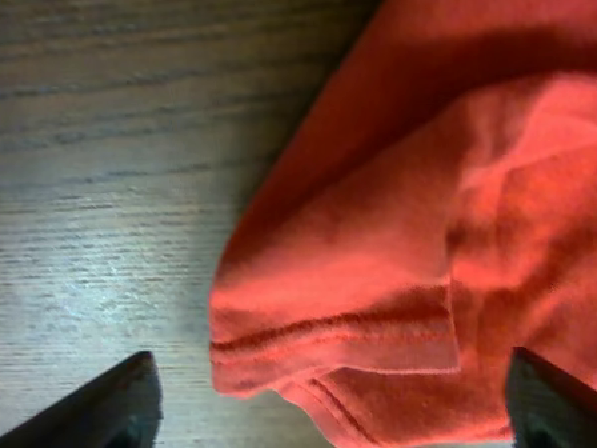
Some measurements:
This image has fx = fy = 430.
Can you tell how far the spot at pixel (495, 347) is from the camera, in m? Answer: 0.112
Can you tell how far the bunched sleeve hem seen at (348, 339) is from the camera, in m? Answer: 0.113
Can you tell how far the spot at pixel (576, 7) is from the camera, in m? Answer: 0.076
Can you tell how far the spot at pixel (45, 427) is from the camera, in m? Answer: 0.067
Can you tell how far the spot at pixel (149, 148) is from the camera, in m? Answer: 0.103
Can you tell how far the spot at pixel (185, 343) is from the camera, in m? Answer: 0.135
